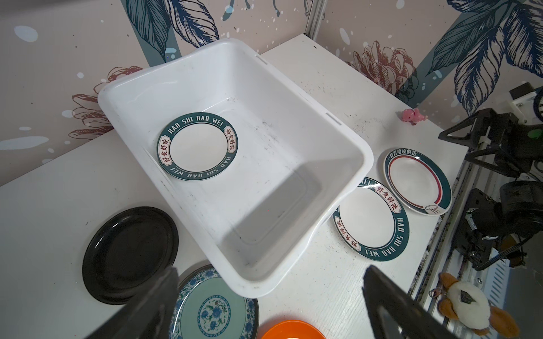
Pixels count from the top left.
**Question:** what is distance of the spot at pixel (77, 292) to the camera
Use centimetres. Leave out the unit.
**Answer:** 31.7

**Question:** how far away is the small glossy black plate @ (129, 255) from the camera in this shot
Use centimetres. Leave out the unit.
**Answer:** 34.3

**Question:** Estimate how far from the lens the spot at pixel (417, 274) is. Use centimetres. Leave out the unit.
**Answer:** 40.9

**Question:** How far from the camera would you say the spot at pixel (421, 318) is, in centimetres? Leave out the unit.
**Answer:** 6.3

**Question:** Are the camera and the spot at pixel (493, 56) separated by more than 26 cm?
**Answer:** yep

